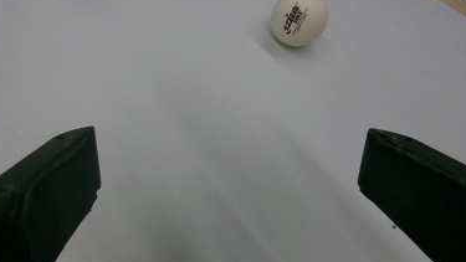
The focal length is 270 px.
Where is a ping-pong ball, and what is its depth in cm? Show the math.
Pixel: (300, 11)
Endpoints: (271, 17), (327, 17)
Size in the image = 327 - 271 = 56 px
Actual size: about 3.8 cm
Distance = focal length * actual size / size in the image = 270 * 3.8 / 56 = 18.3 cm
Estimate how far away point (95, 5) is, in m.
0.199
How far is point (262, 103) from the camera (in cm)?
17.8
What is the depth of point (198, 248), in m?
0.131
